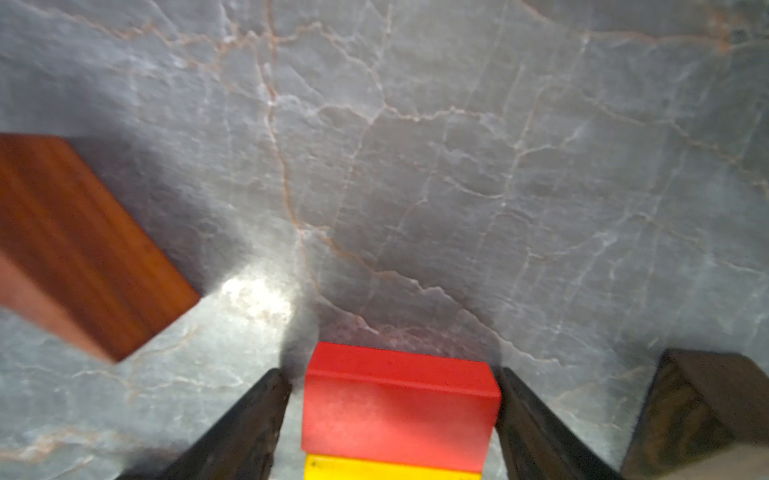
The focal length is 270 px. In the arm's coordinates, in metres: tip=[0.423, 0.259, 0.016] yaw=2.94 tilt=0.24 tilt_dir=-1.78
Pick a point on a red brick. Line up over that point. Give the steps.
Red brick: pixel (399, 407)
Where the gripper would land: (386, 389)
Error right in the picture: about 0.004 m
Error up in the picture: about 0.006 m, ignoring height (the point only appears below the landing spot because of the viewpoint)
Picture right, in the arm's axes = (cos(yaw), sin(yaw)) = (cos(2.94), sin(2.94)) = (-0.980, 0.200)
Picture up, in the arm's axes = (-sin(yaw), cos(yaw)) = (-0.200, -0.980)
Move = error right * picture right + error up * picture up = 0.004 * (-0.980, 0.200) + 0.006 * (-0.200, -0.980) = (-0.005, -0.005) m
Goal = tip + move = (0.423, 0.259) + (-0.005, -0.005) = (0.418, 0.254) m
Distance to move = sqrt((-0.005)^2 + (-0.005)^2) = 0.007 m
Lined up already (within 0.02 m)? 0.007 < 0.02, so yes
